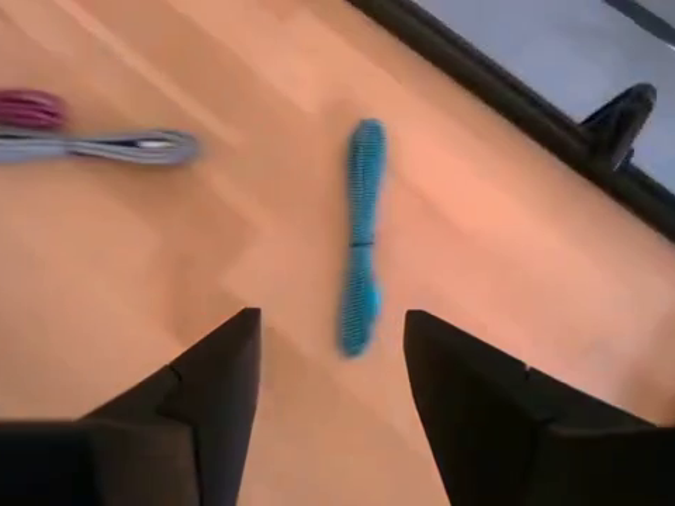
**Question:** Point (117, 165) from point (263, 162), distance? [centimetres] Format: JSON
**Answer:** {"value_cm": 10.5}

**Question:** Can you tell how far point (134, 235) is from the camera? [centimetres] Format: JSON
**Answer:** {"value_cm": 30.7}

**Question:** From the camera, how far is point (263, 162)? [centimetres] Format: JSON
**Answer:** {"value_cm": 33.4}

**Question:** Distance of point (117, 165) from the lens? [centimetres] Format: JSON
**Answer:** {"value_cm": 31.5}

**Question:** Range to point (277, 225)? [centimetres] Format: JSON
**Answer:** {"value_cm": 32.6}

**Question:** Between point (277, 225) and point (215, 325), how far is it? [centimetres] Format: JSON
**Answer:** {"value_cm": 8.2}

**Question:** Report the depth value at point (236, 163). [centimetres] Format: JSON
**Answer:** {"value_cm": 33.0}

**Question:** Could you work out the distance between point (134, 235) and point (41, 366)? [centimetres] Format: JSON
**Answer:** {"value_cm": 10.3}

